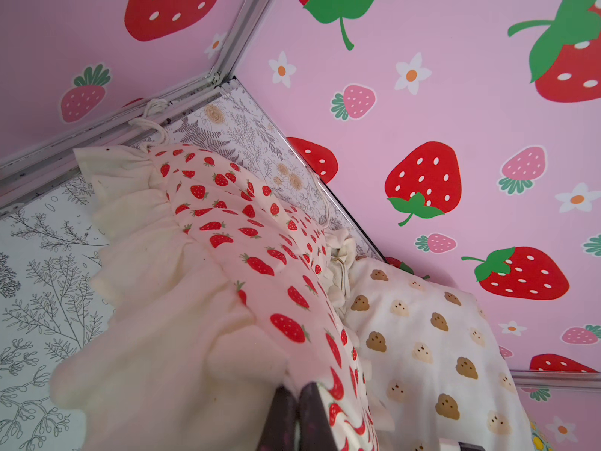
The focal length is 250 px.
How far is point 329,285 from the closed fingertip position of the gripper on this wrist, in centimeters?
42.3

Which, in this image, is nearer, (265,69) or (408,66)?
(408,66)

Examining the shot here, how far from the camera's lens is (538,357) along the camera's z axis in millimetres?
737

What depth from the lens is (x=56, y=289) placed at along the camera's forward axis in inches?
10.69

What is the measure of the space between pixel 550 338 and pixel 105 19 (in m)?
1.119

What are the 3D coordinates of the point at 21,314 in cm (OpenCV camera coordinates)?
(-28.2, 8.4, 25.3)

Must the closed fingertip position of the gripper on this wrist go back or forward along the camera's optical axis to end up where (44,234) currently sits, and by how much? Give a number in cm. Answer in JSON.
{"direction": "forward", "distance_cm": 18.6}

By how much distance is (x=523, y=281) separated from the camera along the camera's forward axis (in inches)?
24.71

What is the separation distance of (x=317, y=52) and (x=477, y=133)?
32.8cm

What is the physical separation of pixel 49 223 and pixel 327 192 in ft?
1.681

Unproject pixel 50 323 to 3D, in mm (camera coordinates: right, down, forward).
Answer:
(-263, 97, 262)

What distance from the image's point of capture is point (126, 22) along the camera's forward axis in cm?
31.6

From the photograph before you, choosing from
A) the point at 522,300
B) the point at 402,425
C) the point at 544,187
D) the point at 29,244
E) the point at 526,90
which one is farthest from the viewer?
the point at 522,300

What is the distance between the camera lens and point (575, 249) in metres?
0.537

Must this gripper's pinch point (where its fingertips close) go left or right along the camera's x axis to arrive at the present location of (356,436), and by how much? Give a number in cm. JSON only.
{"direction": "right", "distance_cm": 2.4}

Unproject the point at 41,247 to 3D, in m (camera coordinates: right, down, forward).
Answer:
(-0.284, 0.022, 0.275)

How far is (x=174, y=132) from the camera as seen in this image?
42.8 cm

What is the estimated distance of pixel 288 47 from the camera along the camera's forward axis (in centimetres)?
47.2

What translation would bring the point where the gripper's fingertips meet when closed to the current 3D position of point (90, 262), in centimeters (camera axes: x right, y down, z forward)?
(-24.6, -1.2, 20.0)

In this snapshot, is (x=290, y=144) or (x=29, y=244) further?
(x=290, y=144)

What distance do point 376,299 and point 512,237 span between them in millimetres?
372

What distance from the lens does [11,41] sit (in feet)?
0.767

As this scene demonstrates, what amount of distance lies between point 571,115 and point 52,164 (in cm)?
77.7

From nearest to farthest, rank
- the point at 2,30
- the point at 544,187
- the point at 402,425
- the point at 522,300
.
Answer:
the point at 2,30 → the point at 402,425 → the point at 544,187 → the point at 522,300

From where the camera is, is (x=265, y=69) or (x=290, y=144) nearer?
(x=265, y=69)

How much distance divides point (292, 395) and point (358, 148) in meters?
0.545

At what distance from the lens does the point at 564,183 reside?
48.3 cm
